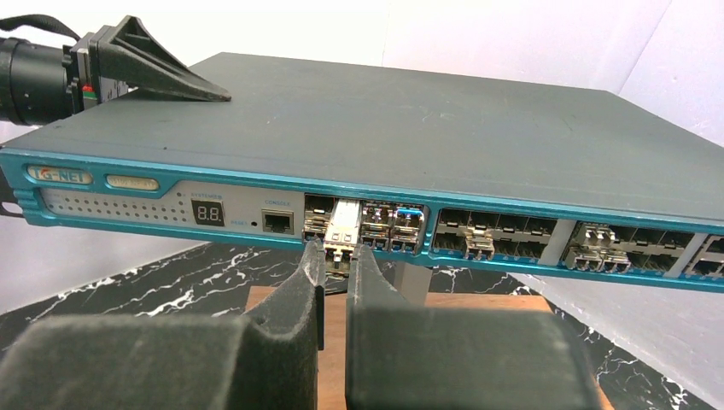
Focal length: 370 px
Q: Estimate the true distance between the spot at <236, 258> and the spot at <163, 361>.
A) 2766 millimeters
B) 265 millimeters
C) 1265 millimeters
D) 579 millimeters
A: D
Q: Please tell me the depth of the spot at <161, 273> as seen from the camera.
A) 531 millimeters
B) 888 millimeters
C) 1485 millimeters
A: A
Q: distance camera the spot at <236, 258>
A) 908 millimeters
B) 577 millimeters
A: B
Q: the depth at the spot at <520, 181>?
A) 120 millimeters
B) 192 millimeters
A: B
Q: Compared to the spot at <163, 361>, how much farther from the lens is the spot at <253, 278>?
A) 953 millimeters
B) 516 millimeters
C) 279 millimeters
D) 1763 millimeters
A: B
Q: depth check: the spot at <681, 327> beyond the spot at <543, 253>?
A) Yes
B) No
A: A
